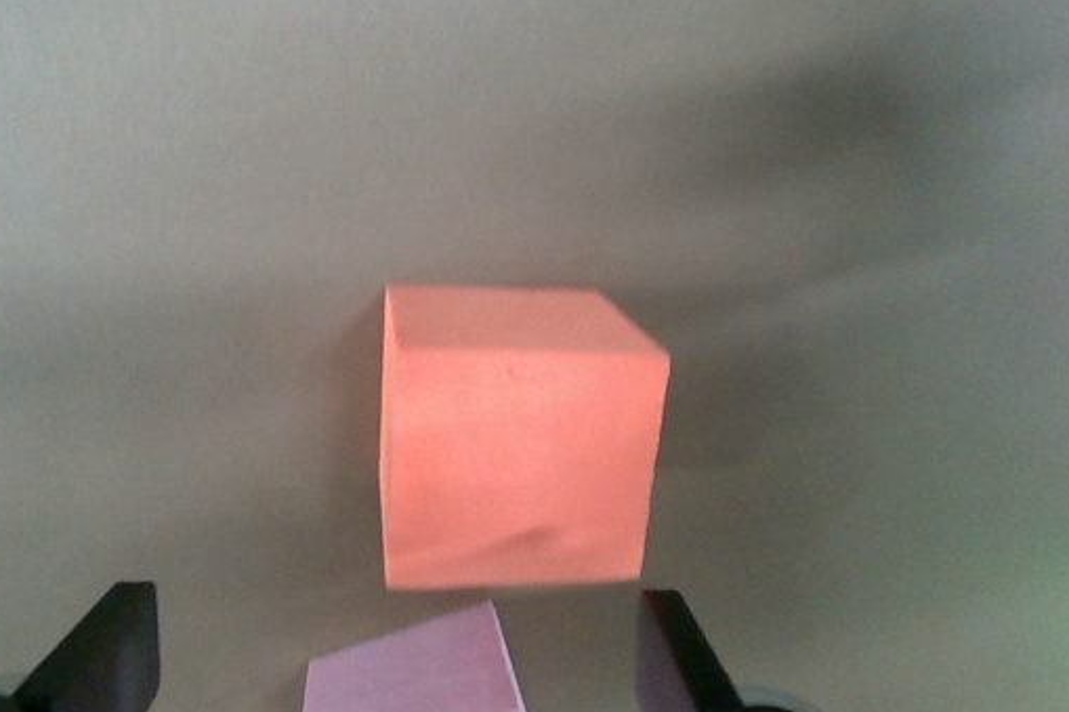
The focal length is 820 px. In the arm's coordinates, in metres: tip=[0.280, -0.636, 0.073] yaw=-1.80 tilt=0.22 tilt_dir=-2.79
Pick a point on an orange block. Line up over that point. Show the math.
Orange block: pixel (523, 395)
Where the gripper would land: (391, 563)
Gap right in the image ≈ 0.031 m
Gap up in the image ≈ 0.039 m
Image right, in the arm's axes = (cos(yaw), sin(yaw)) = (cos(-1.80), sin(-1.80)) = (-0.227, -0.974)
Image up, in the arm's axes = (-sin(yaw), cos(yaw)) = (0.974, -0.227)
Move = gap right × image right + gap up × image up = 0.031 × (-0.227, -0.974) + 0.039 × (0.974, -0.227) = (0.031, -0.039) m
New position = tip + move = (0.280, -0.636) + (0.031, -0.039) = (0.311, -0.675) m
Distance to move = √(0.031² + (-0.039)²) = 0.050 m
Lined up to begin with (within 0.02 m)? 0.050 ≥ 0.02, so no
